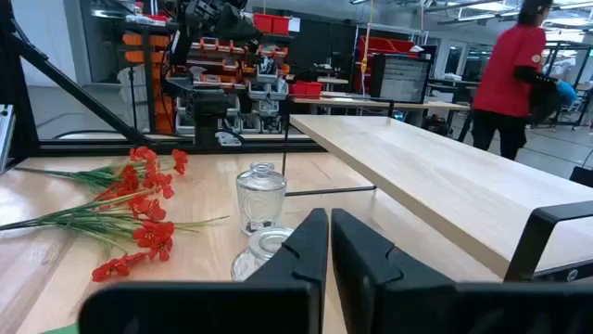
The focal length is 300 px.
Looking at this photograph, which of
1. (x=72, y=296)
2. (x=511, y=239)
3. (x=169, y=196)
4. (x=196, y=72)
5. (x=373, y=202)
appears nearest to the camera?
(x=511, y=239)

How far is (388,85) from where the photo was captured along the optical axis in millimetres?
2589

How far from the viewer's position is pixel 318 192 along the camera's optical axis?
57.3 centimetres

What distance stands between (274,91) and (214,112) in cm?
169.3

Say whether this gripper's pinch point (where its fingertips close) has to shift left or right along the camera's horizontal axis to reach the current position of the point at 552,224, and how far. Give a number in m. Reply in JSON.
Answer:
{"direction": "right", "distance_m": 0.107}

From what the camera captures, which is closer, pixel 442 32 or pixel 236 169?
pixel 236 169

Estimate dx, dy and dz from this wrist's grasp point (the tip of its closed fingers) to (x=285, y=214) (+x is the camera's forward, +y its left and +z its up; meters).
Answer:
(0.377, 0.031, -0.056)

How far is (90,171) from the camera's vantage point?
0.533 meters

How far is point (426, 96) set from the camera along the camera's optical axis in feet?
9.975

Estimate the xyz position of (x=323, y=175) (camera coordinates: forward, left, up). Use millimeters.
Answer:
(660, -56, -15)

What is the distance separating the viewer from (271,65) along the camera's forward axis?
89.04 inches

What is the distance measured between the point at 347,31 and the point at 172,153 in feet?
15.184

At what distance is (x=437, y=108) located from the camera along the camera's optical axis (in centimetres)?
272.0

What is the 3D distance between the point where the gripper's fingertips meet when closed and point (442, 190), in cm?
17.2

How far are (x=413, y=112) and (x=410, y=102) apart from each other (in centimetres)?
44.5

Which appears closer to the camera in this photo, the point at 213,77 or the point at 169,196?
the point at 169,196

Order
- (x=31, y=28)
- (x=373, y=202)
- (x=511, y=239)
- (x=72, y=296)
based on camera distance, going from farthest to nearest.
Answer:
(x=31, y=28)
(x=373, y=202)
(x=72, y=296)
(x=511, y=239)

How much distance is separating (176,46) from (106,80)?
15.514 feet

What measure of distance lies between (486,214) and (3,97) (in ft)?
2.561

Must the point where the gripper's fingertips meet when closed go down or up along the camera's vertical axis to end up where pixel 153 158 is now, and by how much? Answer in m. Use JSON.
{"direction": "up", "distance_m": 0.037}

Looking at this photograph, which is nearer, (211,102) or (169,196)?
(169,196)

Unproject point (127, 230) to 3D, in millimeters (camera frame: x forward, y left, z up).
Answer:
(396, 227, -82)

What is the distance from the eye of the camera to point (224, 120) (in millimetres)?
786

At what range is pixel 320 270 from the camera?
0.208 feet

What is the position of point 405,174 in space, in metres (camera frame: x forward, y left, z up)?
(0.272, -0.097, -0.005)

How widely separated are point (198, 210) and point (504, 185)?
404 mm

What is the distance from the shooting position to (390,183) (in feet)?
0.826
